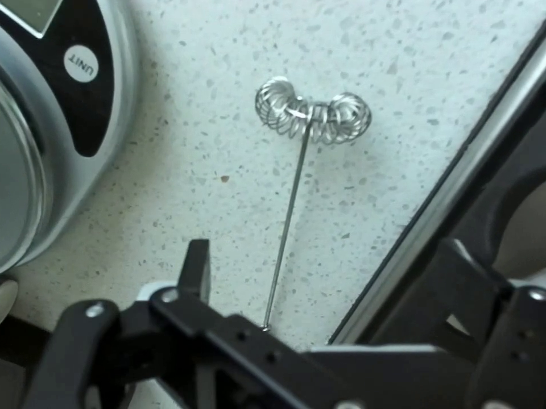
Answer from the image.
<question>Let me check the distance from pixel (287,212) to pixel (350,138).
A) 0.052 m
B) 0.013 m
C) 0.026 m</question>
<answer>A</answer>
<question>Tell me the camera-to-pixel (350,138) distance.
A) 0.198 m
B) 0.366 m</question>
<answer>A</answer>
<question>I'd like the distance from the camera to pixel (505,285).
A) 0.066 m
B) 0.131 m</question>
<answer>B</answer>
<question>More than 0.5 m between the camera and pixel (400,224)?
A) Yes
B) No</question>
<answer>B</answer>
